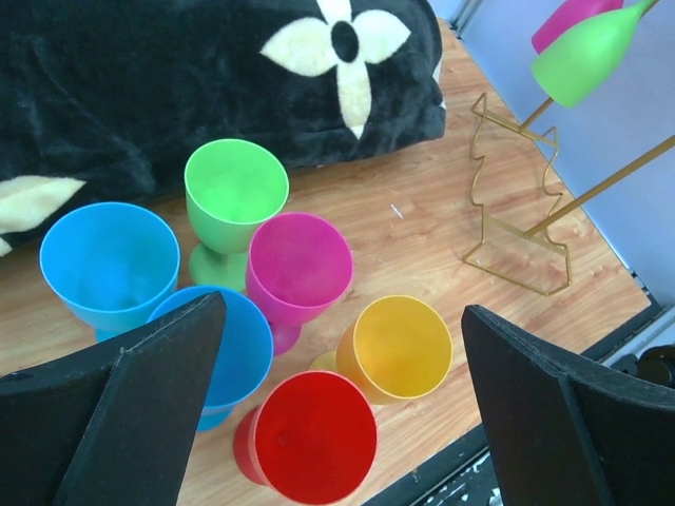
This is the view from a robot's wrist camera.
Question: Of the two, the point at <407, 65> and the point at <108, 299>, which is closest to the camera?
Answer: The point at <108, 299>.

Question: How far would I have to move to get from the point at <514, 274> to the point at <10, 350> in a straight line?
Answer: 61.4 centimetres.

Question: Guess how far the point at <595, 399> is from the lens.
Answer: 7.1 centimetres.

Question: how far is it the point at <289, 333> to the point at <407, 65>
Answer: 31.5 centimetres.

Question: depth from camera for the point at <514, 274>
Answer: 61.7 centimetres.

